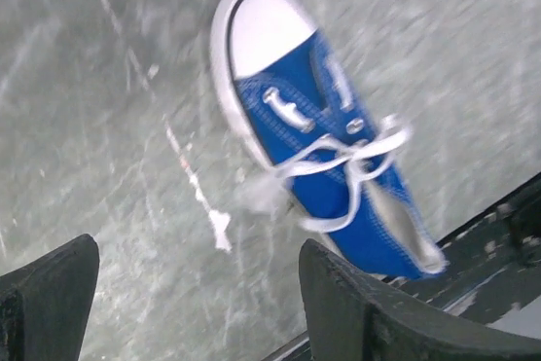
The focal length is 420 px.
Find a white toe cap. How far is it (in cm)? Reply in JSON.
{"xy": [271, 25], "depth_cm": 28.1}
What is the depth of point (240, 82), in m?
0.293
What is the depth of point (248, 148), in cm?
33.1
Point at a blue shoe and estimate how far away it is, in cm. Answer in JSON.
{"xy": [300, 121], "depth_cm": 29.8}
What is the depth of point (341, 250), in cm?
33.9
